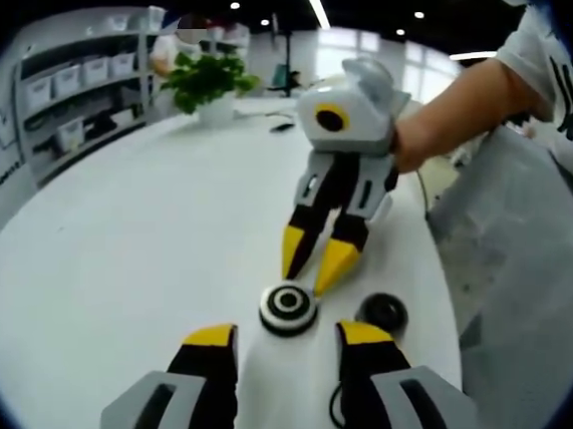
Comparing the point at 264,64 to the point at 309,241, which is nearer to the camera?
the point at 309,241

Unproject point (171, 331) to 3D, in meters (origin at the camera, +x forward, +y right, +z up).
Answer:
(0.133, -0.092, -0.092)

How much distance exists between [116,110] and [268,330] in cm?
292.1

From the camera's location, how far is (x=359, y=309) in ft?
0.463

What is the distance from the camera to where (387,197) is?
0.504 ft

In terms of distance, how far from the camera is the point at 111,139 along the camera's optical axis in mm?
1724

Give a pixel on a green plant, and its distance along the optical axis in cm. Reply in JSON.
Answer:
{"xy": [209, 80], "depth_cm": 57.6}

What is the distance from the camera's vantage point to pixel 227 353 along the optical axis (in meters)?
0.074

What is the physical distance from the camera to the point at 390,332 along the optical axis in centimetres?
12.2

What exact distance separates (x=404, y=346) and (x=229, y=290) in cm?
15.6

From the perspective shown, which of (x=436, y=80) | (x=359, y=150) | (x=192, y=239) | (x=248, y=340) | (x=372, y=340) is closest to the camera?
(x=372, y=340)

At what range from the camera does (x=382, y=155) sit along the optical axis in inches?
6.46

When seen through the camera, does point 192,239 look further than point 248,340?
Yes

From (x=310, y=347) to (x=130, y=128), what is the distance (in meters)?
2.848

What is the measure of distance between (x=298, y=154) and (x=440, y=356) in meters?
0.420

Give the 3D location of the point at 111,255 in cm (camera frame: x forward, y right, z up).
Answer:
(19.3, -21.4, -4.6)

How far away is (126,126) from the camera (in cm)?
167.0

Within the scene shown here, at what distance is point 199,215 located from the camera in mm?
261
